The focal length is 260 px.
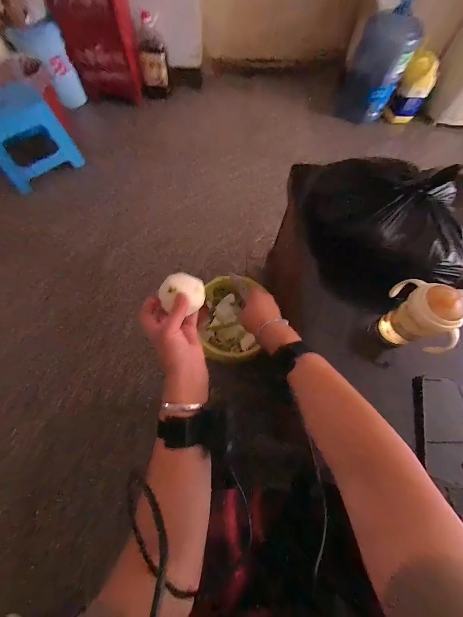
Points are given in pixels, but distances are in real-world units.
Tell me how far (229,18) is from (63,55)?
98.5 centimetres

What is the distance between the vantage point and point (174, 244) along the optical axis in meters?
1.117

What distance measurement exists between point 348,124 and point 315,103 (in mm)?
241

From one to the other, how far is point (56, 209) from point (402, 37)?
181.9 centimetres

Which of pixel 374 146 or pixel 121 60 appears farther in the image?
pixel 374 146

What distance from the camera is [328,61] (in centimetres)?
147.6

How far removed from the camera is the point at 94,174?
125.5cm

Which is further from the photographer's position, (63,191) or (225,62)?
(225,62)

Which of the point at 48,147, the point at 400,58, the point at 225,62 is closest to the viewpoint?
the point at 48,147

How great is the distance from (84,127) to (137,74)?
399 mm

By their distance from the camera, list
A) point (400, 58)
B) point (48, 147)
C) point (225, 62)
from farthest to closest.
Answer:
1. point (225, 62)
2. point (400, 58)
3. point (48, 147)

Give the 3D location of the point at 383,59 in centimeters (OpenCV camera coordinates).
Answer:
(77.7, -127.6, 131.7)

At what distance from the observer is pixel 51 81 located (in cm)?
124.4

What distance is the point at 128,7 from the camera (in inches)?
46.38

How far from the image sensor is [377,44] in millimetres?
1306

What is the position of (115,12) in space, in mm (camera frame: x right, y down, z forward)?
(-529, -1352, 1176)

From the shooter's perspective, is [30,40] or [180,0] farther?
[180,0]

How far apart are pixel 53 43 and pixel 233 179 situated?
1.072 meters

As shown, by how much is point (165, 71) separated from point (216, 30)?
552 mm

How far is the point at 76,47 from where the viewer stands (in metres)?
1.258

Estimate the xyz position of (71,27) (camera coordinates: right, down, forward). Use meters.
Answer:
(-0.756, -1.324, 1.212)

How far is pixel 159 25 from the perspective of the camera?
1371mm

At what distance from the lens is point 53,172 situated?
117.3 cm
